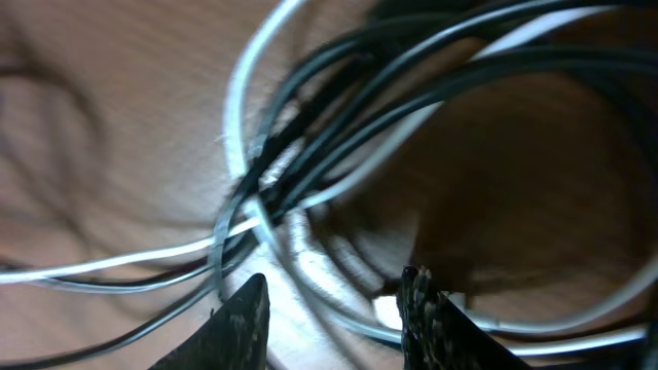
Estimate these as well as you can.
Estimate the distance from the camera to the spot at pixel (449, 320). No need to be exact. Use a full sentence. The picture puts the spot at pixel (449, 320) at a depth of 75 mm.
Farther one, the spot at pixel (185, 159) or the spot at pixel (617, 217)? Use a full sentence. Comparing how far the spot at pixel (185, 159) and the spot at pixel (617, 217) are from the camera, the farther is the spot at pixel (185, 159).
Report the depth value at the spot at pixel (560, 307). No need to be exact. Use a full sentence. From the viewpoint of this photo, the spot at pixel (560, 307) is 98 mm away.
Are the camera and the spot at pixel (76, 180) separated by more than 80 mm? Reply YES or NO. YES
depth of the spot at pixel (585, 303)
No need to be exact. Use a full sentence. Along the camera's viewing axis, the spot at pixel (585, 303) is 96 mm out.
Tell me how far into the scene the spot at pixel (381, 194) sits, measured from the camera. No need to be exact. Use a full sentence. The estimated depth of the spot at pixel (381, 194) from the camera is 103 mm.
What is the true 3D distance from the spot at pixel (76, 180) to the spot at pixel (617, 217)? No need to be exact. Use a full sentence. The Euclidean distance from the spot at pixel (76, 180) to the spot at pixel (617, 217) measures 185 mm.
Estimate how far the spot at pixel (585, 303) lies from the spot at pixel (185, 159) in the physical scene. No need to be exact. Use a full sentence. The direct distance between the spot at pixel (185, 159) and the spot at pixel (585, 303) works out to 134 mm.
